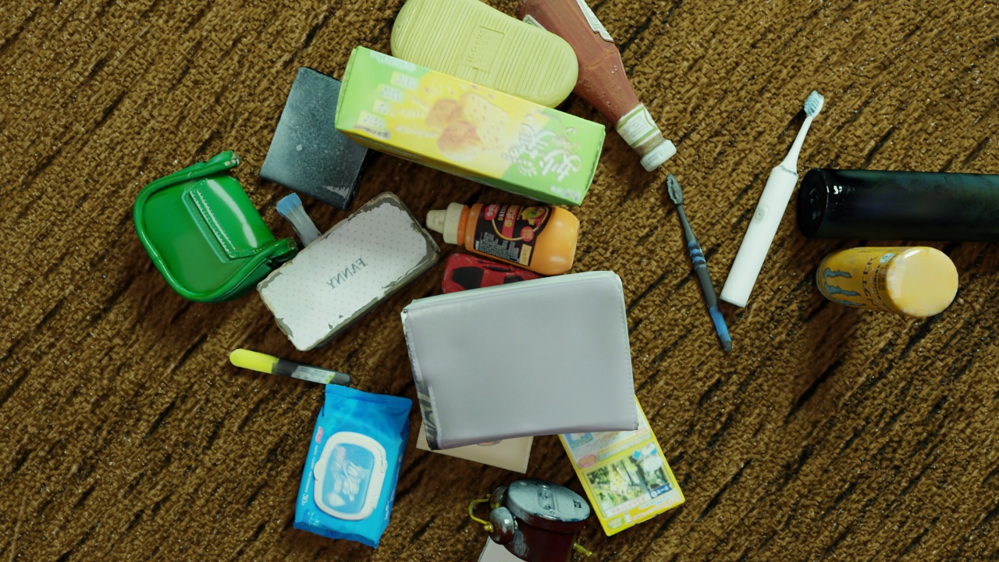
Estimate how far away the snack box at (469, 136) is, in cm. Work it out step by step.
Edges: (340, 88), (596, 172)
Real span: about 23.8 cm
Apparent span = sqrt((596 - 340)^2 + (172 - 88)^2) = 269 px
Focal length: about 720 px
Distance = focal length * real span / apparent span = 720 * 23.8 / 269 = 63.7 cm
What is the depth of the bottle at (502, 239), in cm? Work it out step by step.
Edges: (426, 220), (577, 245)
Real span: about 14.9 cm
Apparent span = sqrt((577 - 426)^2 + (245 - 220)^2) = 153 px
Distance = focal length * real span / apparent span = 720 * 14.9 / 153 = 70.1 cm
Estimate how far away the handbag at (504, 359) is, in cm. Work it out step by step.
Edges: (413, 374), (630, 350)
Real span: about 20.3 cm
Apparent span = sqrt((630 - 413)^2 + (374 - 350)^2) = 218 px
Distance = focal length * real span / apparent span = 720 * 20.3 / 218 = 67.0 cm
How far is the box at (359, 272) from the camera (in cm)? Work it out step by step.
Edges: (276, 323), (417, 221)
Real span: about 17.1 cm
Apparent span = sqrt((417 - 276)^2 + (323 - 221)^2) = 174 px
Distance = focal length * real span / apparent span = 720 * 17.1 / 174 = 70.8 cm
